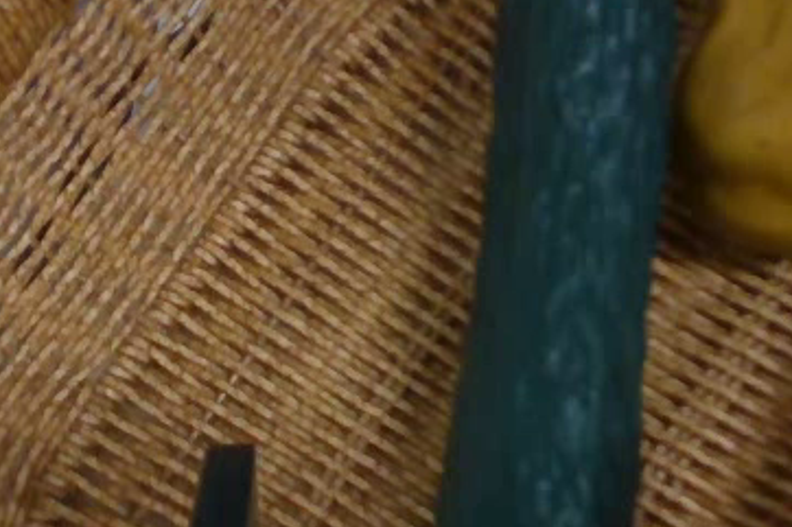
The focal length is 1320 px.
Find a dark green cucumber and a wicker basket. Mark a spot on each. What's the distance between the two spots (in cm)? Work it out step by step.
Dark green cucumber: at (534, 525), depth ~ 23.2 cm
Wicker basket: at (149, 217), depth ~ 31.7 cm
Offset across the image ~ 10.0 cm
Depth offset = 31.7 - 23.2 = 8.5 cm
Total distance = sqrt(offset across the image**2 + depth offset**2) = sqrt(10.0**2 + 8.5**2) = 13.1 cm
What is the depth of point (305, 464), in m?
0.301
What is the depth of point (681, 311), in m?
0.296
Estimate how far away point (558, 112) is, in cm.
25.1
